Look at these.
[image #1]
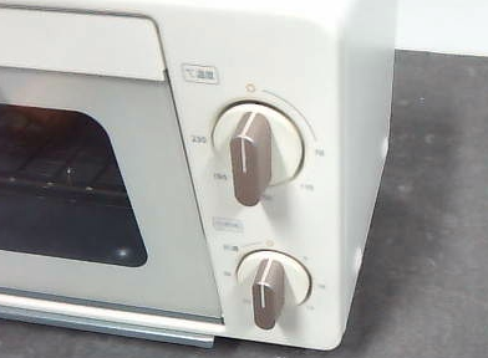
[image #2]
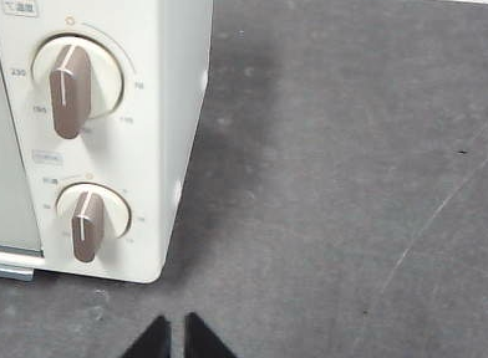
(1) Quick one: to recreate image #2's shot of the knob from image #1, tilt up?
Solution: No.
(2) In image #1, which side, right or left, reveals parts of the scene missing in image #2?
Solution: Left.
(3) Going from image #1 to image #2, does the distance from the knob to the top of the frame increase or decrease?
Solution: Decrease.
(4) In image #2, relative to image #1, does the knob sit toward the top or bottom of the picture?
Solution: Top.
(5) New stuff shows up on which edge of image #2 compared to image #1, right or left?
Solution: Right.
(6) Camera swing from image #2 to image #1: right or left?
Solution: Left.
